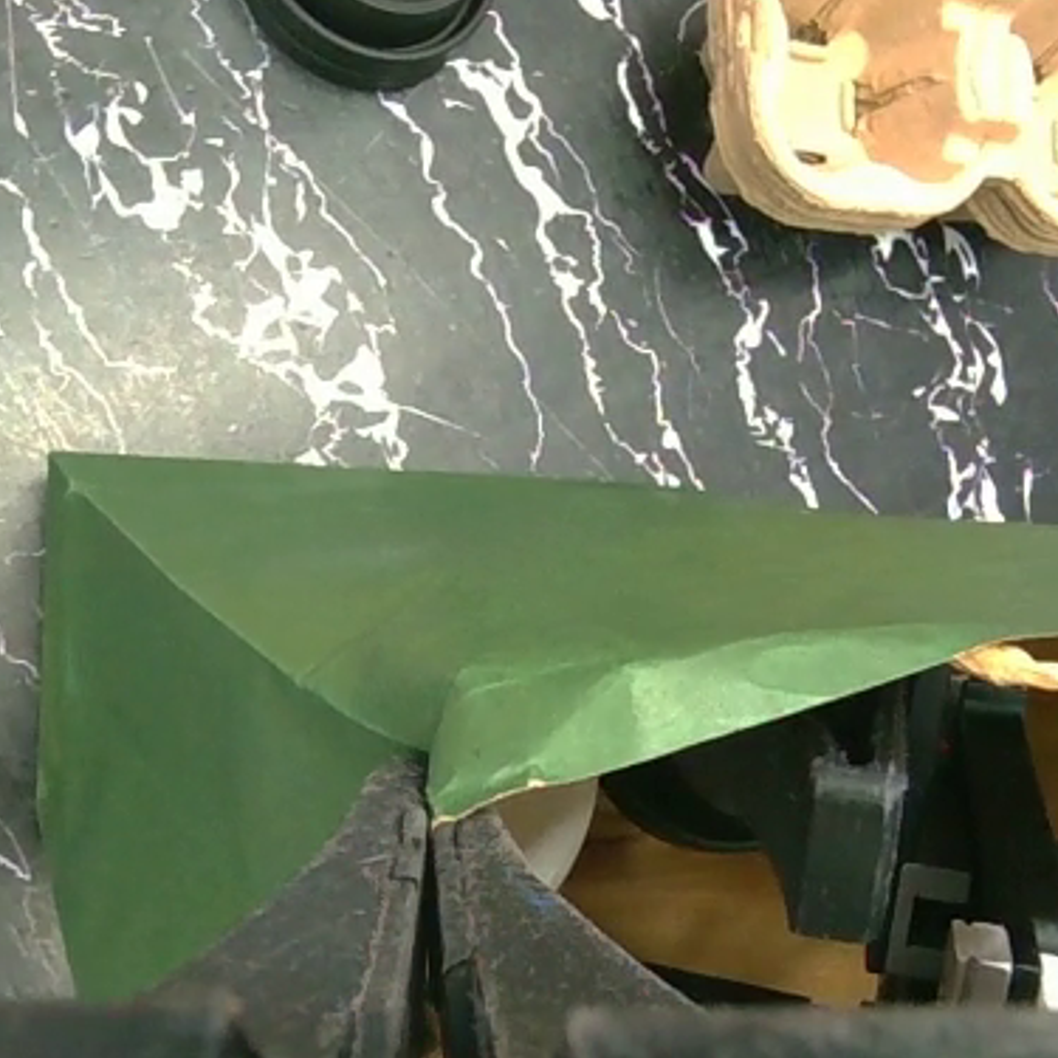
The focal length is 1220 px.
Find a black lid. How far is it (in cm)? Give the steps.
Position in the image: (365, 15)
Opposite edges: (260, 23), (475, 23)
Span in pixels = 475 - 260 = 215 px
True span ≈ 7.1 cm
Depth = focal length * true span / span in pixels = 1220 * 7.1 / 215 = 40.3 cm
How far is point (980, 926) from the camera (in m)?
0.16
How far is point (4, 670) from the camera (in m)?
0.37
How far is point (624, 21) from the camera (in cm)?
45.0
